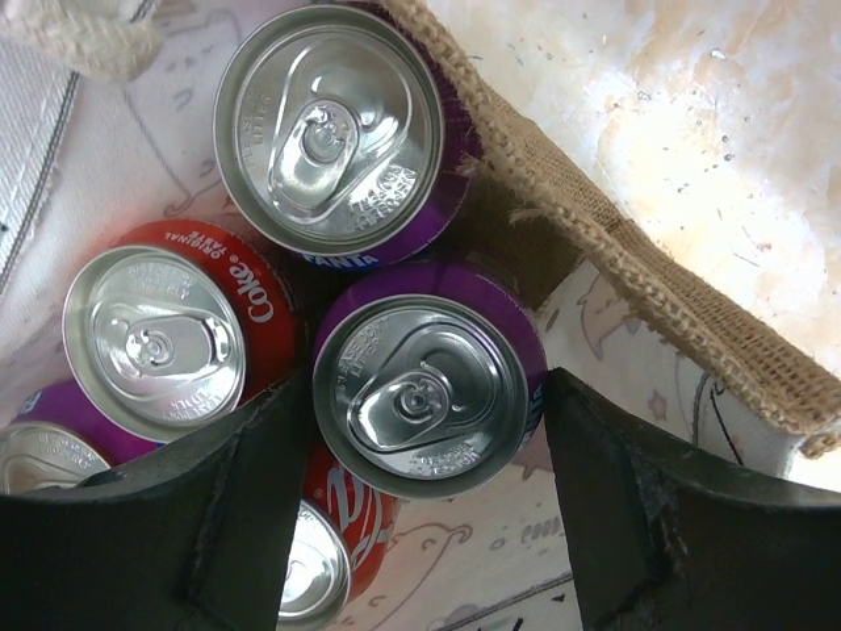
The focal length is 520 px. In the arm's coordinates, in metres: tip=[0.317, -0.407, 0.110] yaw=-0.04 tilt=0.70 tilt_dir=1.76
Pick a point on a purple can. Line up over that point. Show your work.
Purple can: pixel (427, 395)
Where the gripper would land: (430, 382)
Error right in the image ≈ 0.005 m
Error up in the image ≈ 0.005 m (as if seen from straight overhead; perspective puts the point's pixel below the landing spot)
Image right, in the arm's axes = (cos(yaw), sin(yaw)) = (cos(-0.04), sin(-0.04)) = (0.999, -0.040)
Image up, in the arm's axes = (-sin(yaw), cos(yaw)) = (0.040, 0.999)
Move = error right × image right + error up × image up = 0.005 × (0.999, -0.040) + 0.005 × (0.040, 0.999) = (0.005, 0.005) m
Target = tip + move = (0.317, -0.407) + (0.005, 0.005) = (0.322, -0.402) m
Length of the move = √(0.005² + 0.005²) = 0.007 m
Lined up to begin with (within 0.02 m)? 0.007 < 0.02, so yes
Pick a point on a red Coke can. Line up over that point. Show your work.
Red Coke can: pixel (158, 349)
Where the gripper would land: (430, 382)
Error right in the image ≈ -0.066 m
Error up in the image ≈ 0.014 m
Image right, in the arm's axes = (cos(yaw), sin(yaw)) = (cos(-0.04), sin(-0.04)) = (0.999, -0.040)
Image up, in the arm's axes = (-sin(yaw), cos(yaw)) = (0.040, 0.999)
Move = error right × image right + error up × image up = -0.066 × (0.999, -0.040) + 0.014 × (0.040, 0.999) = (-0.065, 0.017) m
Target = tip + move = (0.317, -0.407) + (-0.065, 0.017) = (0.252, -0.390) m
Length of the move = √((-0.065)² + 0.017²) = 0.067 m
Lined up to begin with (within 0.02 m)? 0.067 ≥ 0.02, so no
